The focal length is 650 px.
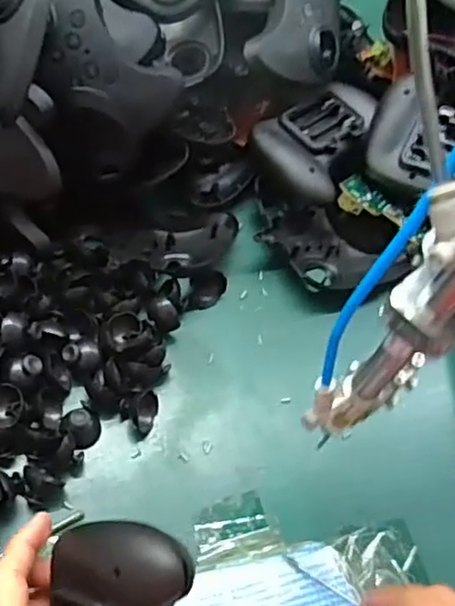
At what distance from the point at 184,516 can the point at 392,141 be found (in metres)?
0.329

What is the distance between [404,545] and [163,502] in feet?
0.499

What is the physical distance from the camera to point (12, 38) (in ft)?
1.179

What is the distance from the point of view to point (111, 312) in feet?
1.439

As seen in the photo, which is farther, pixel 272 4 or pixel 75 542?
pixel 272 4

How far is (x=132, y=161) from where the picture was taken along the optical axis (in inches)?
17.81

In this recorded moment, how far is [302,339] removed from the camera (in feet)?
1.567

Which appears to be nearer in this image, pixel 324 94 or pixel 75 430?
pixel 75 430

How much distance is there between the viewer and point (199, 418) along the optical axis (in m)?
0.424

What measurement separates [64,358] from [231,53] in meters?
0.256

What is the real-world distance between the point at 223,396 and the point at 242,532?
0.312 feet

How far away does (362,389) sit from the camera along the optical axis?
11.21 inches

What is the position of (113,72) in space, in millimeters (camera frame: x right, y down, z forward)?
(-77, -149, 449)

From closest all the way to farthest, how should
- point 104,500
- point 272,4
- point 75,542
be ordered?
1. point 75,542
2. point 104,500
3. point 272,4

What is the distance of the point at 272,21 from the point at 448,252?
380mm

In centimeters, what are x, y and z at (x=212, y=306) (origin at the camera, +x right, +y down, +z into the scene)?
(-1.2, 0.4, 47.6)

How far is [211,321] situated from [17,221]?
0.497 ft

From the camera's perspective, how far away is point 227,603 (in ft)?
1.127

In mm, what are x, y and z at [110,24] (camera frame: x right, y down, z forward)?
(-82, -186, 468)

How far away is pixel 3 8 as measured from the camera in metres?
0.364

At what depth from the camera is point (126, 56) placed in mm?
471

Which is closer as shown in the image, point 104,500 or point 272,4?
point 104,500

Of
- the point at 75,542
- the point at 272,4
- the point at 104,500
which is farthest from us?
the point at 272,4
